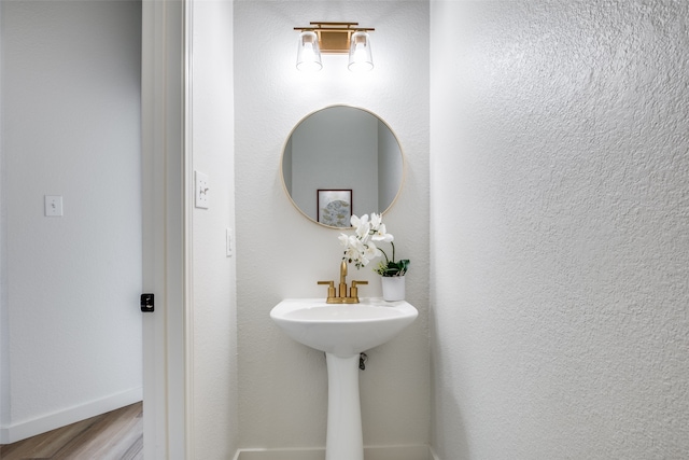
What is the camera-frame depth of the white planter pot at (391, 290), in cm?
171.8
